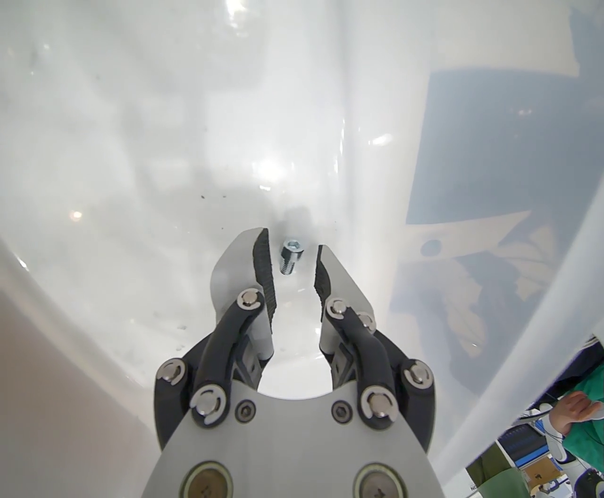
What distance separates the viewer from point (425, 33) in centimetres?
8.3

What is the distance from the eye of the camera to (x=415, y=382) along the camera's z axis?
69 mm

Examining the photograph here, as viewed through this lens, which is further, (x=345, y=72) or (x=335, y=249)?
(x=335, y=249)

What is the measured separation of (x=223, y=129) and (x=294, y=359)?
0.544 feet

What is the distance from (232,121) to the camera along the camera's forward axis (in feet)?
0.300

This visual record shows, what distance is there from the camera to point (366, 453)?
5.0 cm

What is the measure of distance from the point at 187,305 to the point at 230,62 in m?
0.121

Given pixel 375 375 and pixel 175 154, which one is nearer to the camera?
pixel 375 375

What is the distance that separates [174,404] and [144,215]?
82 millimetres

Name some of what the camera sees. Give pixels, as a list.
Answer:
- clear tray (94, 189)

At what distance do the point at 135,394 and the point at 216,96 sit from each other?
8.43 inches

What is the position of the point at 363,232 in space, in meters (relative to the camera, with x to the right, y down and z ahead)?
(0.040, -0.012, 0.129)

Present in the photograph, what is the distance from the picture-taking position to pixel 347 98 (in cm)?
9.3

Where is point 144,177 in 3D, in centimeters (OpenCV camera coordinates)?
(-6.5, -3.3, 9.6)

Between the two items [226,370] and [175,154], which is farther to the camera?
[175,154]

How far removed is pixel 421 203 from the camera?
0.124 metres

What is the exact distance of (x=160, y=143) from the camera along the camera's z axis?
91 millimetres

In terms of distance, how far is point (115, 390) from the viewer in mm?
165
